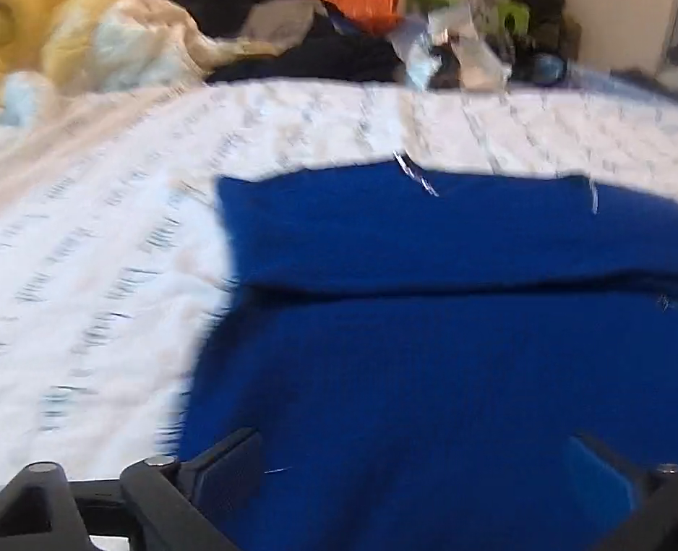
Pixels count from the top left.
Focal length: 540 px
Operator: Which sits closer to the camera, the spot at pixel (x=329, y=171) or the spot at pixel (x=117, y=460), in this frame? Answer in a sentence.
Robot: In this photo, of the spot at pixel (x=329, y=171) and the spot at pixel (x=117, y=460), the one closer to the camera is the spot at pixel (x=117, y=460).
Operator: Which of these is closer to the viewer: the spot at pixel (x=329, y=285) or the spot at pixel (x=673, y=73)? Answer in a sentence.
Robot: Looking at the spot at pixel (x=329, y=285) and the spot at pixel (x=673, y=73), what sits nearer the lens is the spot at pixel (x=329, y=285).
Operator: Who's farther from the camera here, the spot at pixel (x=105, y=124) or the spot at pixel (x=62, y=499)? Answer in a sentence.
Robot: As for the spot at pixel (x=105, y=124) and the spot at pixel (x=62, y=499), the farther away is the spot at pixel (x=105, y=124).
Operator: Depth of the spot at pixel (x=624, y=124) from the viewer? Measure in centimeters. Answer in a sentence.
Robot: Seen from the camera, the spot at pixel (x=624, y=124) lies at a depth of 71.5 cm.
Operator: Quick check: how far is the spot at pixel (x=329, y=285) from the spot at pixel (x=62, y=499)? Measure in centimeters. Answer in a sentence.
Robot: The spot at pixel (x=62, y=499) lies at a distance from the spot at pixel (x=329, y=285) of about 22.9 cm.
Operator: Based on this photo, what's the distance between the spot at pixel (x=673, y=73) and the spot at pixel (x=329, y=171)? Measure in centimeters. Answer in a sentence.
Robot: Between the spot at pixel (x=673, y=73) and the spot at pixel (x=329, y=171), the distance is 203.8 cm.
